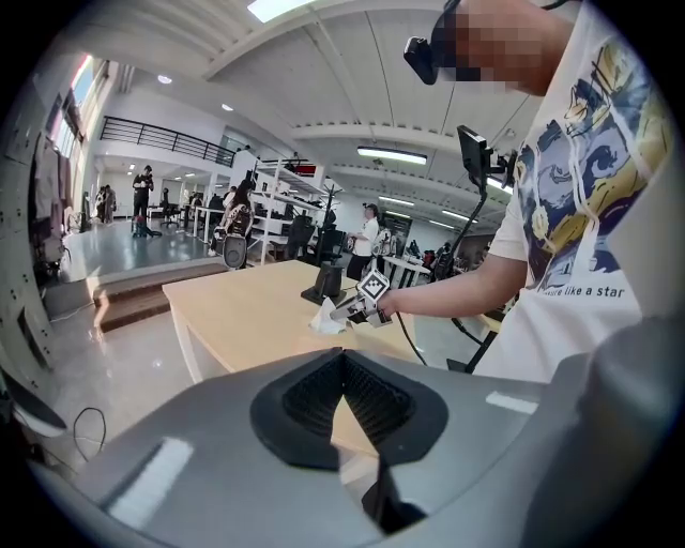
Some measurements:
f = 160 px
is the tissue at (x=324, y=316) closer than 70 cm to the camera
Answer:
Yes.
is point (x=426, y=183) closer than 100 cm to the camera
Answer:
No.
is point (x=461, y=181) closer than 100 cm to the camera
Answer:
No.
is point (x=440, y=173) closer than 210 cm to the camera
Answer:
No.
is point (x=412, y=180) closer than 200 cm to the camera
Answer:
No.
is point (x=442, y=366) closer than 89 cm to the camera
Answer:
No.
